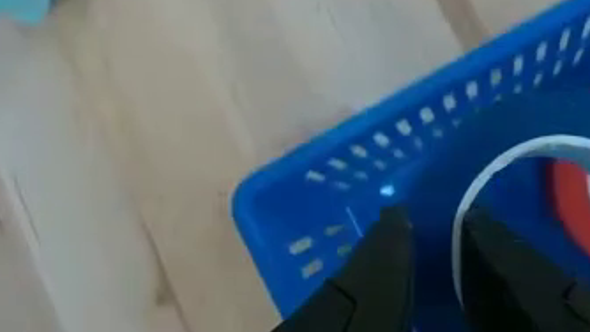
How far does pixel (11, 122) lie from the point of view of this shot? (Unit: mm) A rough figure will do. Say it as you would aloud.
Two hundred forty-one millimetres.
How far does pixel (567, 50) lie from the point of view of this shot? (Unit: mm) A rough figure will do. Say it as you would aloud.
One hundred fifty millimetres.
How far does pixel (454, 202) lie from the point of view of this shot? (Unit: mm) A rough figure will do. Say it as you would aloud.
One hundred one millimetres.
